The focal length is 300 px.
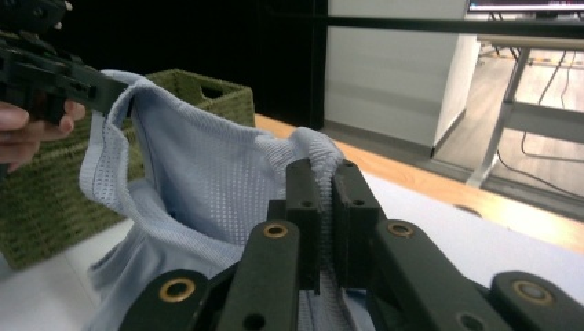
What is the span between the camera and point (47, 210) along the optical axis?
34.0cm

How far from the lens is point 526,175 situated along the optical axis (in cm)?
158.2

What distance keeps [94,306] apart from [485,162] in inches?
70.61

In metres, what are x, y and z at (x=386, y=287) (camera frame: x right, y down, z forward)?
(0.022, 0.029, 0.070)

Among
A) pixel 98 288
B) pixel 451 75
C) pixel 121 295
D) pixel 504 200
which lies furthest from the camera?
pixel 451 75

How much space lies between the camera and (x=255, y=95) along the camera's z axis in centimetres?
173.9

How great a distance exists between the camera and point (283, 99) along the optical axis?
1.761 metres

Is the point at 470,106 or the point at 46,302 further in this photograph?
the point at 470,106

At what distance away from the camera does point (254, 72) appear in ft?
5.470

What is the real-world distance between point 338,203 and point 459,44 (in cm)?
172.1

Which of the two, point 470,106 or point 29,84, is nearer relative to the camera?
point 29,84

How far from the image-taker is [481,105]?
2392mm

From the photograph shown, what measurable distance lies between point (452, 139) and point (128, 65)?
1.860 m

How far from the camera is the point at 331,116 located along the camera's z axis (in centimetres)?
206.0

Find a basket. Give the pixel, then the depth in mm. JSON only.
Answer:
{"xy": [42, 207], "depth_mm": 336}

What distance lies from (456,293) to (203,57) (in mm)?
1598

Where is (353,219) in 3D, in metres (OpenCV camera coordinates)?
(0.016, 0.015, 0.079)

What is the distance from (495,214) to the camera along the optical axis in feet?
1.399
